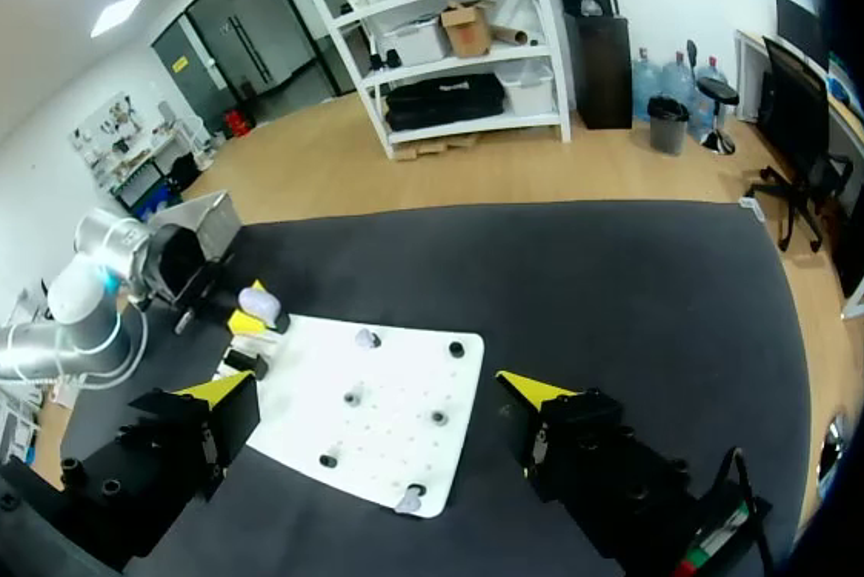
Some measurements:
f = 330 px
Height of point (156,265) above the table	147 millimetres
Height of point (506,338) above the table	0 millimetres
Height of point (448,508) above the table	0 millimetres
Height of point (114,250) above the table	180 millimetres
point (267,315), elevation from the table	46 millimetres
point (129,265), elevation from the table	157 millimetres
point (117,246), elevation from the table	180 millimetres
